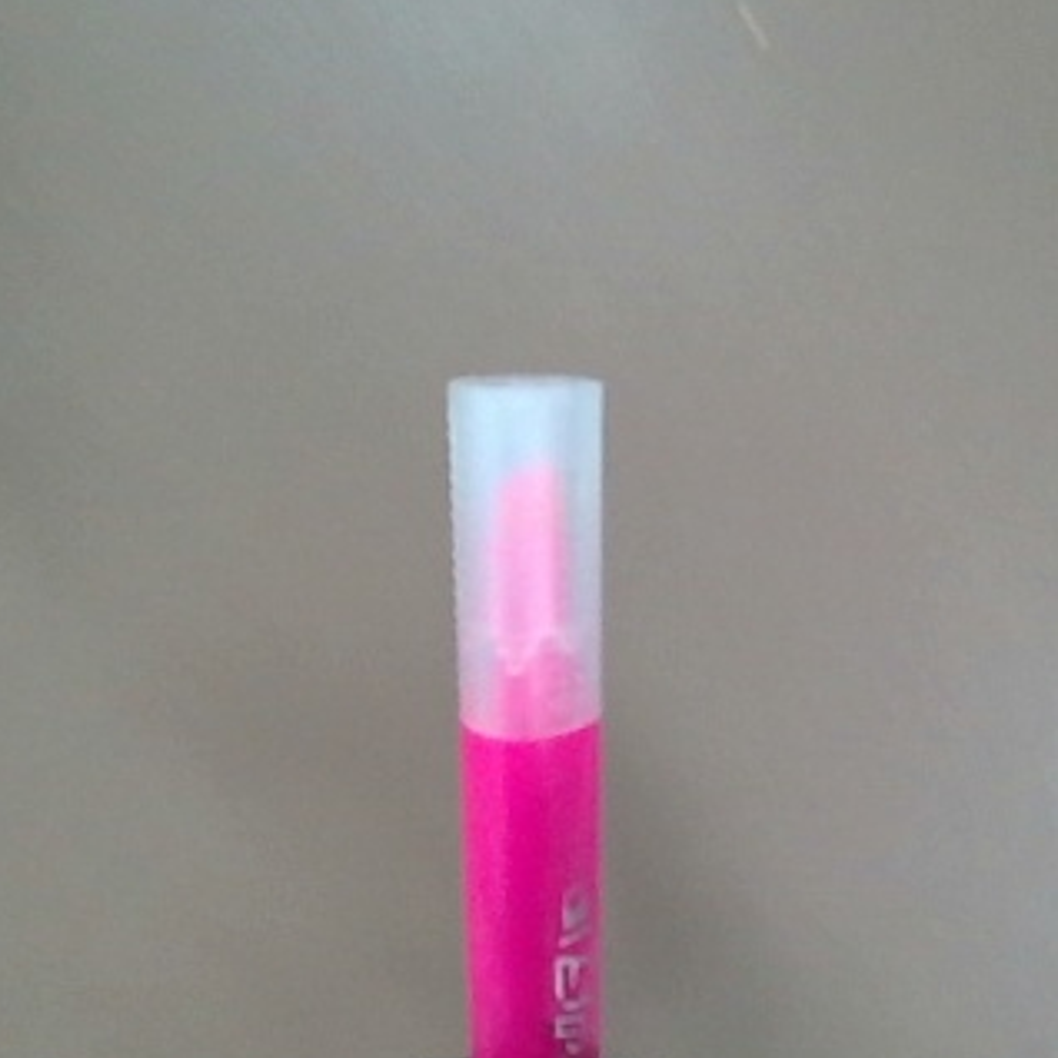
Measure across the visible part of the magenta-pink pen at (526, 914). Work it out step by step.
True size ~ 1.5 cm
Edge pixels: (467, 914), (600, 914)
Size in pixels = 600 - 467 = 133 px
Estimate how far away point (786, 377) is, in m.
0.37
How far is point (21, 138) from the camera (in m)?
0.34
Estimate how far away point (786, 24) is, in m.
0.34
